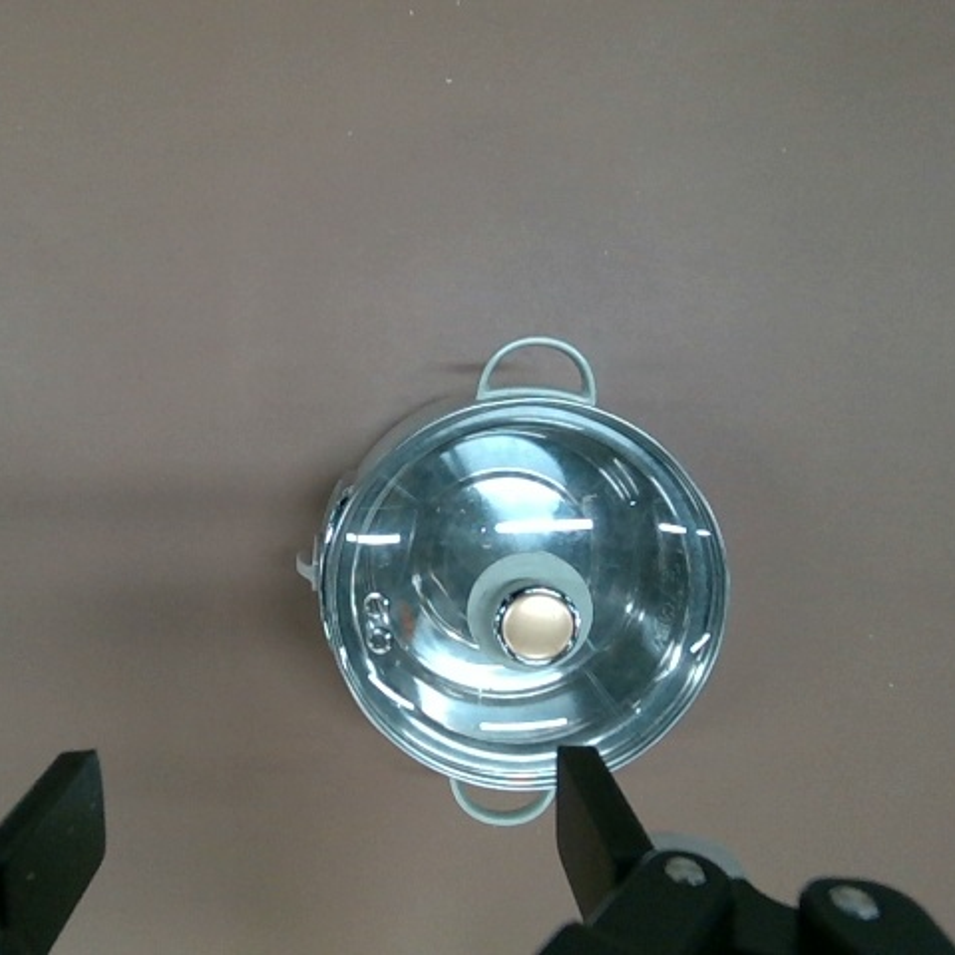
Find the depth of the pot at (x=516, y=568). No need to be exact. -> Approximately 43cm.
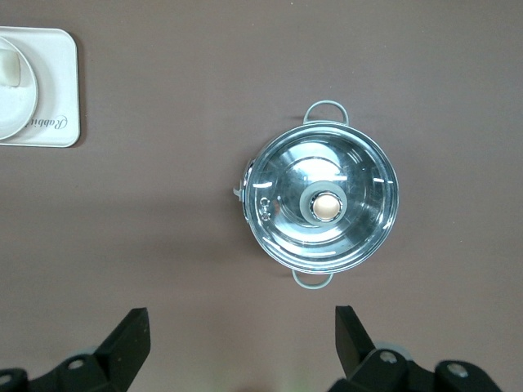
Find the depth of the pot at (x=319, y=195). No need to be exact. -> Approximately 45cm.
